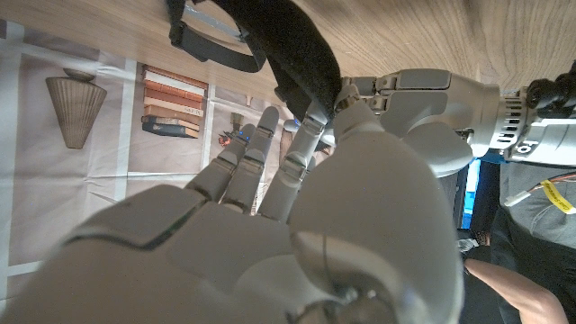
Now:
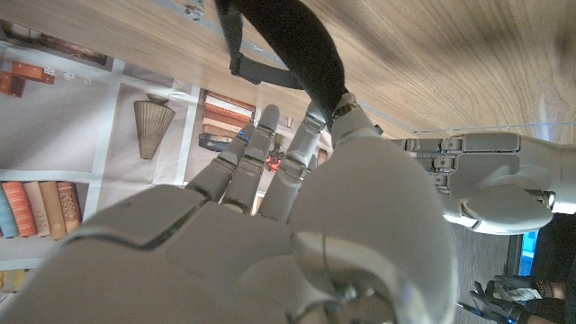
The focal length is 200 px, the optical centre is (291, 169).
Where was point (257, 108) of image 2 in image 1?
[211, 85]
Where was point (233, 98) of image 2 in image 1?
[179, 74]
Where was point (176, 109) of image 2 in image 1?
[108, 87]
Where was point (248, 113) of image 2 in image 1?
[200, 91]
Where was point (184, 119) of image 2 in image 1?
[119, 99]
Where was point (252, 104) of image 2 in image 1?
[203, 81]
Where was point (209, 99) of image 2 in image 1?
[149, 75]
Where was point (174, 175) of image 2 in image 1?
[114, 165]
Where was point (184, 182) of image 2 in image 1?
[129, 172]
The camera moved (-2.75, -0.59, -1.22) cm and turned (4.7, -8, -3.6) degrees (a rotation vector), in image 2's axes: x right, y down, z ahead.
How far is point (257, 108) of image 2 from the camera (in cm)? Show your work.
In image 1: (211, 85)
Lens distortion: small, but non-square pixels can throw off triangulation
Depth ≈ 58.4 cm
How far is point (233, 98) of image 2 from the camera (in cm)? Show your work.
In image 1: (179, 74)
Lens distortion: small, but non-square pixels can throw off triangulation
Depth ≈ 53.7 cm
